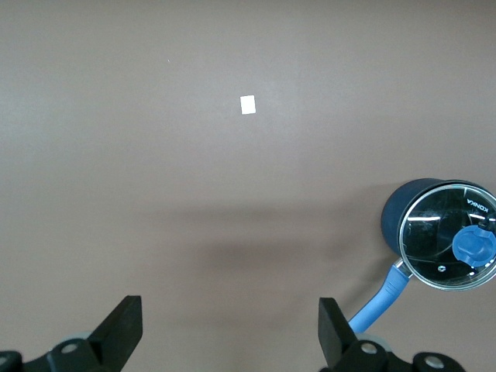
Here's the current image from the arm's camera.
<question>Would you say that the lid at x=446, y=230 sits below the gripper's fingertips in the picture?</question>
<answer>no</answer>
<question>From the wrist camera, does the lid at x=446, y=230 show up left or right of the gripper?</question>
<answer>right</answer>
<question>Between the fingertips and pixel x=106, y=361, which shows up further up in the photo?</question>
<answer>the fingertips</answer>
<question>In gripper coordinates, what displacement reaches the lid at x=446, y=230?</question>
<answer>313 mm to the right; 27 mm down; 295 mm forward</answer>
